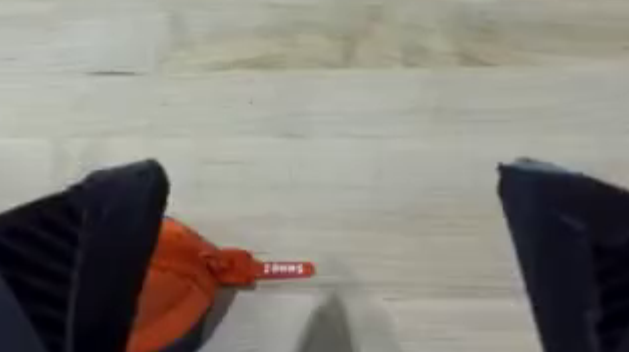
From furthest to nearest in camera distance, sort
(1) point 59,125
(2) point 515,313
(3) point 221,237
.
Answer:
(1) point 59,125 → (3) point 221,237 → (2) point 515,313

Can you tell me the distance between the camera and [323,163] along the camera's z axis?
0.416 m

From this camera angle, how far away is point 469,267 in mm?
384

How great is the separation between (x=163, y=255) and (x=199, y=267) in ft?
0.070

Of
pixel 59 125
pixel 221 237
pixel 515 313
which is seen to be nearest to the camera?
pixel 515 313

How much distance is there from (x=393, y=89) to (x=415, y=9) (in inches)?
2.30

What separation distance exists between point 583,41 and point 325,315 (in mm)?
219

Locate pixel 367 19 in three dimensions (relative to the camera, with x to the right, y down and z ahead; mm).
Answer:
(33, -98, 450)

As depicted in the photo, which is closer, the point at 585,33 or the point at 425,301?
the point at 425,301

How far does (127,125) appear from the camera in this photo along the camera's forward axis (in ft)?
1.452

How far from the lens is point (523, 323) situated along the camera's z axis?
1.215 ft

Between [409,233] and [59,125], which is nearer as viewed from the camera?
[409,233]

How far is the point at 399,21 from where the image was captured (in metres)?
0.447

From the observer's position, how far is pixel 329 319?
1.258ft

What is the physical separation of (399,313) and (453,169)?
0.085 meters

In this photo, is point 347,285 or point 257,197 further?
point 257,197

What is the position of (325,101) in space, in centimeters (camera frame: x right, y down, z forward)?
(0.7, -4.5, 43.2)

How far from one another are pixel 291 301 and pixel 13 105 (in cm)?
21.8

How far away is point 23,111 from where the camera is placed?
0.456 meters

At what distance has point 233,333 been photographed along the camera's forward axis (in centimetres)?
38.7

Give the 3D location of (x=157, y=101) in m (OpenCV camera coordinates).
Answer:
(-0.096, -0.046, 0.446)

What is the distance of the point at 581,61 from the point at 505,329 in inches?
6.43

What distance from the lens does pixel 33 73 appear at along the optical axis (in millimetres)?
465
